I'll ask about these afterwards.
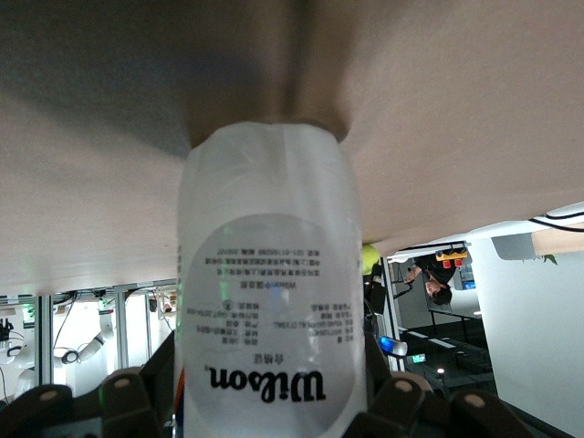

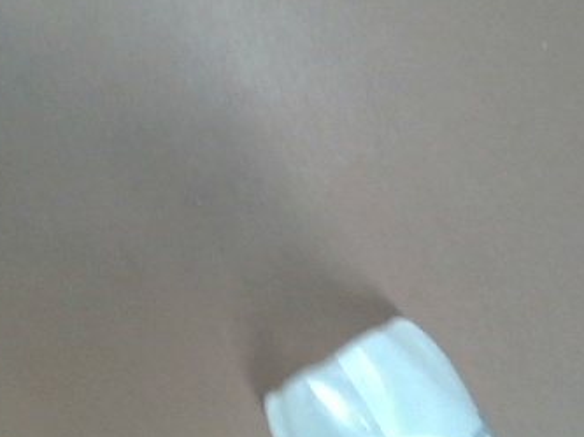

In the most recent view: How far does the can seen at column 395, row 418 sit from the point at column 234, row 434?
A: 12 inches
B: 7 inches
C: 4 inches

C

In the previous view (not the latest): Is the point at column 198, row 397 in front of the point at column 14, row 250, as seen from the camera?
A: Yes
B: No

A

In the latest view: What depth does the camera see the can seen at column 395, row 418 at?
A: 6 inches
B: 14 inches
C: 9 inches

C

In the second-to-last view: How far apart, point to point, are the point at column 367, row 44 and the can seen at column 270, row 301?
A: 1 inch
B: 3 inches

B

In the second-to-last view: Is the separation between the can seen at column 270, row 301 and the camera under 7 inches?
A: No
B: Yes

B

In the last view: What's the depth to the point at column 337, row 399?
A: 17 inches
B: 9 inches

B

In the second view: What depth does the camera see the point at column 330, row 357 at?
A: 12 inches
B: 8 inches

A

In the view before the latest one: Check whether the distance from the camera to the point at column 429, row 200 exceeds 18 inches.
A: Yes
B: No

B

